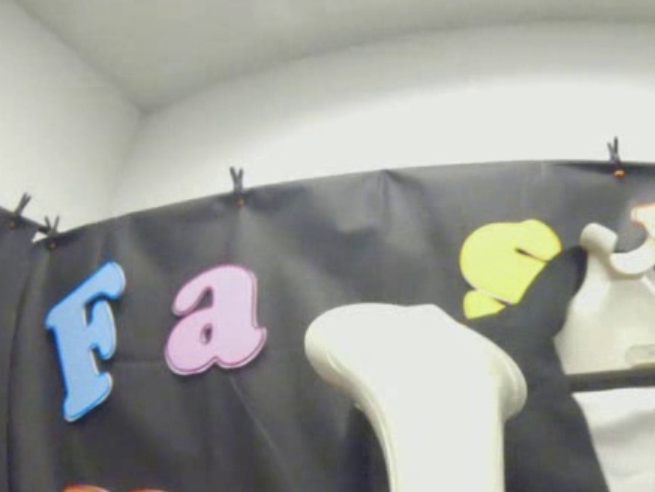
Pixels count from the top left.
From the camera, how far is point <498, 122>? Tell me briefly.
103.1 cm, roughly.
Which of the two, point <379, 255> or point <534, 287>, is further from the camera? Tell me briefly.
point <379, 255>
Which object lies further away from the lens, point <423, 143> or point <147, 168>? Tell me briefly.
It's point <147, 168>.
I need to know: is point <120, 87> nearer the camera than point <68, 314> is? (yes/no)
no
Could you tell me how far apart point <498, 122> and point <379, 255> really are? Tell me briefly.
Roughly 47.5 cm.
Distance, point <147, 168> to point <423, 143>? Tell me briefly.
Just about 85.3 cm.
